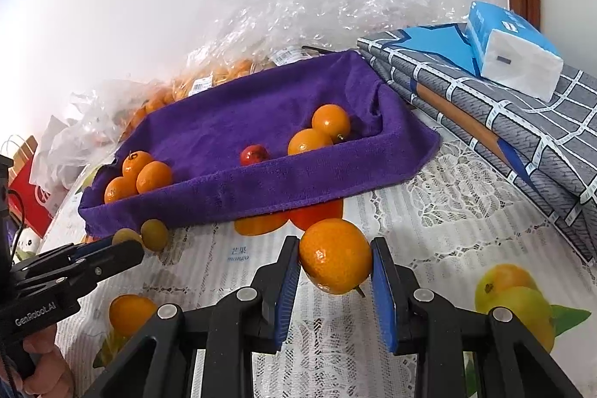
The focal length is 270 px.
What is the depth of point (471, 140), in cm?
18.8
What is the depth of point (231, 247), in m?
0.173
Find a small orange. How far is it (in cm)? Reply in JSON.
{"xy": [336, 255], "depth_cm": 10.1}
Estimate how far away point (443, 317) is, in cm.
6.6
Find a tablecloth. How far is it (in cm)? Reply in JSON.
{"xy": [451, 227], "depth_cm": 15.0}
